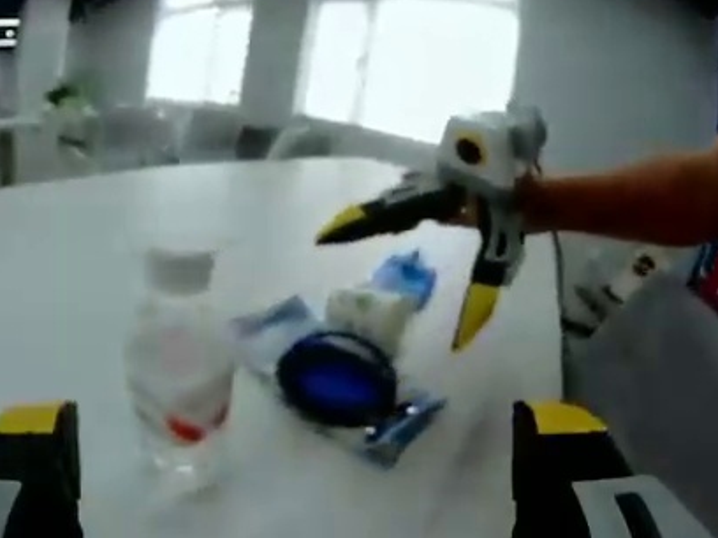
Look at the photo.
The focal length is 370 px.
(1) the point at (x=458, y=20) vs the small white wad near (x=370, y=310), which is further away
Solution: The point at (x=458, y=20).
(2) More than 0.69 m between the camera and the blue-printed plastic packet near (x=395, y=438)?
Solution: No.
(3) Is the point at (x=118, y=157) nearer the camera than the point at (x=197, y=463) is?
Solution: No.
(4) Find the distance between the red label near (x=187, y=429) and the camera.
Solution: About 0.177 m.
